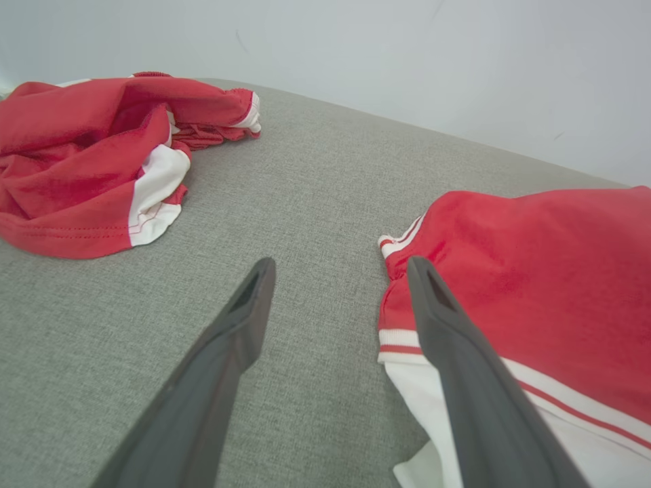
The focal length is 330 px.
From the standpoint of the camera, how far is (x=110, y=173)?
21.0 centimetres

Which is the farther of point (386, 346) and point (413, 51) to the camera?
point (413, 51)

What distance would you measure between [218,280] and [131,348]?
55 mm

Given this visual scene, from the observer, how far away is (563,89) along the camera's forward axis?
512 millimetres

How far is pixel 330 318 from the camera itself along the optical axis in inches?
7.18

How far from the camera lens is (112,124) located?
228 millimetres

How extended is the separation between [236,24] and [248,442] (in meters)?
0.651

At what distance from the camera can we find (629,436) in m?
0.142

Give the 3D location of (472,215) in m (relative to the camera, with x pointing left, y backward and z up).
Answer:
(-0.099, -0.216, 0.019)

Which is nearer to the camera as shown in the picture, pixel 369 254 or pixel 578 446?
pixel 578 446

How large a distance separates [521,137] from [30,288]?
0.678 metres

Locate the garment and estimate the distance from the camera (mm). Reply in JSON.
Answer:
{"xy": [568, 291], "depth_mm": 193}

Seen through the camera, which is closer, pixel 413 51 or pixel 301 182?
pixel 301 182

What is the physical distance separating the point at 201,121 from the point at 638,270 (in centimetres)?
32.8

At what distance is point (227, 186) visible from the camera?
0.251 meters

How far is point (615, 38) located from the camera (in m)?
0.461

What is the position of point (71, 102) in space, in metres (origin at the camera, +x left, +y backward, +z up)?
(0.164, -0.214, 0.092)

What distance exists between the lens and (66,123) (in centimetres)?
21.0
